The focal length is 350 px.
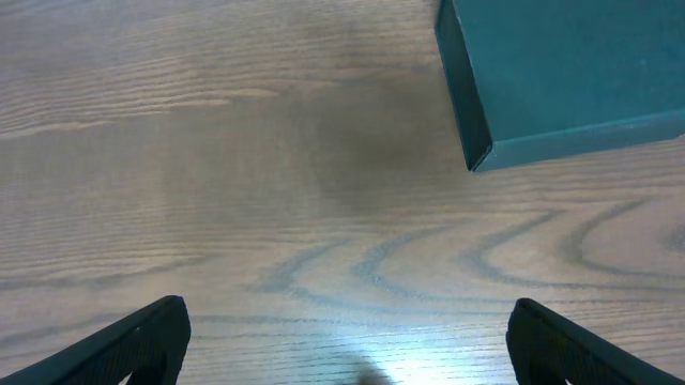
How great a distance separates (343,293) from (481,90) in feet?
0.766

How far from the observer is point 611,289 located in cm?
33.1

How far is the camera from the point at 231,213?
0.388m

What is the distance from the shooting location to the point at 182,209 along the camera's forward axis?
0.395 metres

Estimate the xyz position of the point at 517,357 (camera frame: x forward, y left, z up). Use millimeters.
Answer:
(89, -45, -43)

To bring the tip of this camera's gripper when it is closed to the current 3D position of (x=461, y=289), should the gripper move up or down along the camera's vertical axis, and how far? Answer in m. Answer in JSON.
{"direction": "down", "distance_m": 0.062}

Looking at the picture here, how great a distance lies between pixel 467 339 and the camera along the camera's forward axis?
0.335 metres

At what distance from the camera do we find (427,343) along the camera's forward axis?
13.32 inches

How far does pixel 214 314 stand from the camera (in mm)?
367

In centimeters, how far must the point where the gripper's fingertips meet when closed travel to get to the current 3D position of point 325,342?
28.0

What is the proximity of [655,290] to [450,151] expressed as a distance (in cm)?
23.3

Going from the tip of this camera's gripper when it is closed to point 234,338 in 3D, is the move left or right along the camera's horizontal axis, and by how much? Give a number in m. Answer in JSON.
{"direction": "left", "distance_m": 0.114}

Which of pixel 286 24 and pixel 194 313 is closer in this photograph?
pixel 194 313

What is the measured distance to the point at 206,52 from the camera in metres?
0.437

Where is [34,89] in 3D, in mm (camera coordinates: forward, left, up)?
(454, 411, 137)

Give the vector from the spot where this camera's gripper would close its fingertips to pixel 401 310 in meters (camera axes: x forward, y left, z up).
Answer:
(0.252, -0.057, -0.084)

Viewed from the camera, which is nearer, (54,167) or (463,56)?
(463,56)

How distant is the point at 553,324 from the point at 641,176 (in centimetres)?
37.7

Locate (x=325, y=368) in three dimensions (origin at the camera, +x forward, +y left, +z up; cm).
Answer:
(34.4, 2.0, -17.4)

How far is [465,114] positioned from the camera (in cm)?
35.2

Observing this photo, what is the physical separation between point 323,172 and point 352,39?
0.170m

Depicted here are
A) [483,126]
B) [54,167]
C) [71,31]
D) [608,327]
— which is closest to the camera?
[483,126]

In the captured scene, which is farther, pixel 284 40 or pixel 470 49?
pixel 284 40

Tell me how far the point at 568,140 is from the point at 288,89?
0.296m

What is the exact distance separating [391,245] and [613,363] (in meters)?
0.303

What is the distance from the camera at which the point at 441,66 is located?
15.69 inches

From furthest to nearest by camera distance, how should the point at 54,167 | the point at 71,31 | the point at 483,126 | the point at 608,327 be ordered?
the point at 71,31 > the point at 54,167 > the point at 608,327 > the point at 483,126
